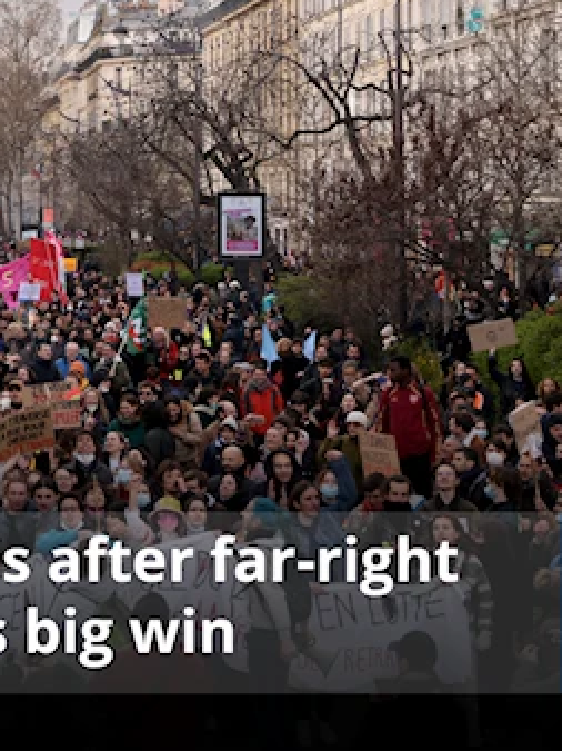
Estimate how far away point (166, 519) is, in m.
10.906
